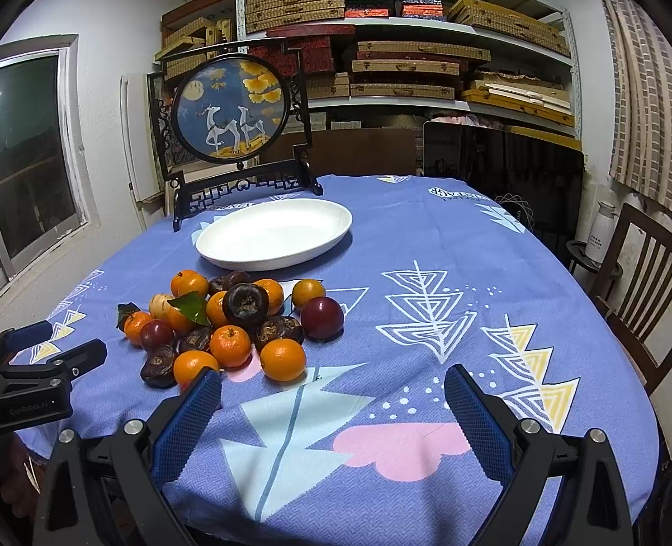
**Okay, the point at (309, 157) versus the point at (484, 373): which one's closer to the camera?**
the point at (484, 373)

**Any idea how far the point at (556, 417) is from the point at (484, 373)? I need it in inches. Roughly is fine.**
~3 inches

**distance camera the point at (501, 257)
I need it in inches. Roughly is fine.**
~14 inches

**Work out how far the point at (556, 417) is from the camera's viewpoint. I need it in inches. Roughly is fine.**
~6 inches

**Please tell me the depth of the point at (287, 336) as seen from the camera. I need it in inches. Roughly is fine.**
~10 inches

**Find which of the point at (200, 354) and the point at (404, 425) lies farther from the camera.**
the point at (200, 354)

